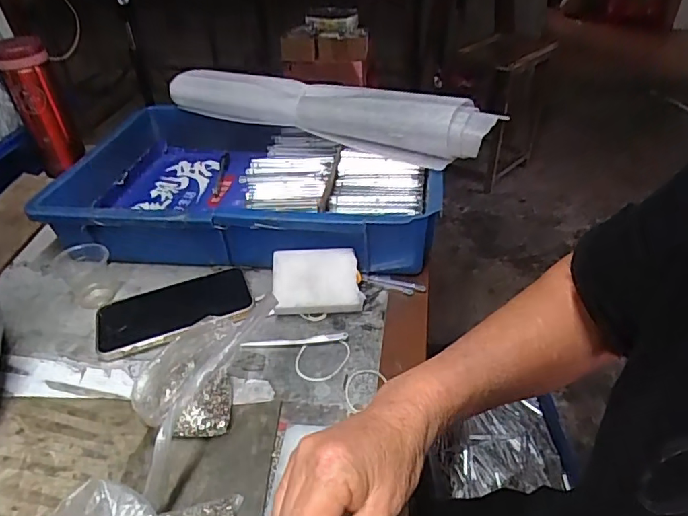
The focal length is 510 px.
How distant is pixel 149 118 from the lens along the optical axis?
28.32 inches

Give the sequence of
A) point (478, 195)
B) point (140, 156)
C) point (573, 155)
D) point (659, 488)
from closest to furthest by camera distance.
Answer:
point (659, 488) → point (140, 156) → point (478, 195) → point (573, 155)

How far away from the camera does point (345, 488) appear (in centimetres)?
25.1

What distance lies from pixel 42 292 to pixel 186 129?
298 mm

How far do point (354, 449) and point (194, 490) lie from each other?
0.519 ft

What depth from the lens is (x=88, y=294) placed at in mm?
524

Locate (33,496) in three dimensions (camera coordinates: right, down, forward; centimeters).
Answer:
(-21.8, 16.8, 35.6)

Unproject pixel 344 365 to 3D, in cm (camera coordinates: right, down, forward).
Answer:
(0.0, 9.3, 43.6)

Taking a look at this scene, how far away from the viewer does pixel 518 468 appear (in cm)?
94.7

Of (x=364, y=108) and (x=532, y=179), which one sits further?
(x=532, y=179)

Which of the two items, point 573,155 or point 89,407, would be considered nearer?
point 89,407

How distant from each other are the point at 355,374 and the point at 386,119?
0.863 feet

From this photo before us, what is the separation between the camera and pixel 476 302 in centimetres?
137.7

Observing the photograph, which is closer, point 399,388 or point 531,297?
point 399,388

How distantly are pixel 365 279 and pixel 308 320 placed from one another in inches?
2.96

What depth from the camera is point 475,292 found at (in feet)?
4.624

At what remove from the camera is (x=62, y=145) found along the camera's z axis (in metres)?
0.662

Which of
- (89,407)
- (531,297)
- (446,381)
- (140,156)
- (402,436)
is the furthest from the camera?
(140,156)

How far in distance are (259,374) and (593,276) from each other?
0.890 ft

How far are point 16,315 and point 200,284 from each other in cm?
18.0

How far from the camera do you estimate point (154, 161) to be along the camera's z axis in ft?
2.423

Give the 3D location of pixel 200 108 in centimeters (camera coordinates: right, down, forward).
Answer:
(-18.6, -19.4, 67.6)

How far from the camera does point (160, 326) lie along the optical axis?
536mm
